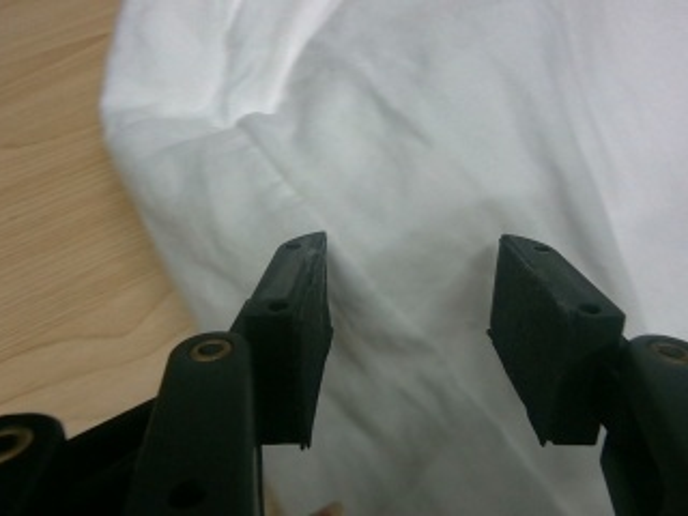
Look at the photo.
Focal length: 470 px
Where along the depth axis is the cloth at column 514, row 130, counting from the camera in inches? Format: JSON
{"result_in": 6.4}
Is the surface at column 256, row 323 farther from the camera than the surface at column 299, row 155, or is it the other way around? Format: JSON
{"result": "surface at column 299, row 155"}
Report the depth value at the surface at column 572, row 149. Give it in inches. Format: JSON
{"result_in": 6.2}
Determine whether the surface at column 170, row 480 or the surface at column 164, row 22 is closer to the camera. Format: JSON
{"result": "surface at column 170, row 480"}
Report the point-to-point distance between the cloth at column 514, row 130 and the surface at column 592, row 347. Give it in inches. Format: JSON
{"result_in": 4.3}
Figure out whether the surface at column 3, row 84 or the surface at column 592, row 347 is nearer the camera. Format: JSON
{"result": "surface at column 592, row 347"}
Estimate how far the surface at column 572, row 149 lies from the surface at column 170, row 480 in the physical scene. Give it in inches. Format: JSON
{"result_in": 6.2}
